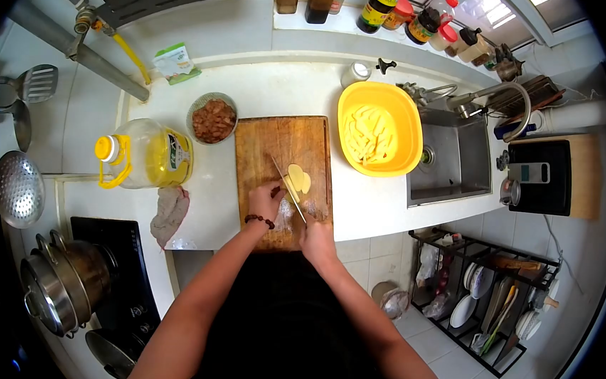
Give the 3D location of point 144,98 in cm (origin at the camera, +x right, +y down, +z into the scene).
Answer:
(-52.3, -29.9, 53.8)

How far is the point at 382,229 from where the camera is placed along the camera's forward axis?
0.692 meters

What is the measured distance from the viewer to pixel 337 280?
419 mm

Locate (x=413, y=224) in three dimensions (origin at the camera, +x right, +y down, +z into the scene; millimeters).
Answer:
(395, 128, 708)

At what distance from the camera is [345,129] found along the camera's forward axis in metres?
0.647

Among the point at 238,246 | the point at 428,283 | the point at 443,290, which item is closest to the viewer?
the point at 238,246

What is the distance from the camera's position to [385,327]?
1.099 feet

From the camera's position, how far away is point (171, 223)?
1.918ft

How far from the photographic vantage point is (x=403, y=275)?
153.8cm

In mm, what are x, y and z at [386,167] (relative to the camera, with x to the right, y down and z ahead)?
(266, -69, 662)

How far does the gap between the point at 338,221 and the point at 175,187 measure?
19.72 inches

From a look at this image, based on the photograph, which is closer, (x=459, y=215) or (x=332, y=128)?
(x=332, y=128)

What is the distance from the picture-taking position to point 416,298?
1451 millimetres

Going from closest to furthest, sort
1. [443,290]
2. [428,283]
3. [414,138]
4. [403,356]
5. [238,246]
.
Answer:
[403,356] → [238,246] → [414,138] → [443,290] → [428,283]

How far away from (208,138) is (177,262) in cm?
57.7

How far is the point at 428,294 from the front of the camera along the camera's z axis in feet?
5.149

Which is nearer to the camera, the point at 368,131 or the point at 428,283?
the point at 368,131

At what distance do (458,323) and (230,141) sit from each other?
1587 millimetres

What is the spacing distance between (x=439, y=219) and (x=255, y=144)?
2.385 ft

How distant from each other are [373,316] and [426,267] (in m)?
1.229

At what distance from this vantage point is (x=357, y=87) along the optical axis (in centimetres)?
61.5

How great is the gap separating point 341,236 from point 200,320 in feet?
1.594

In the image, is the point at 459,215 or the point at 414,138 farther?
the point at 459,215
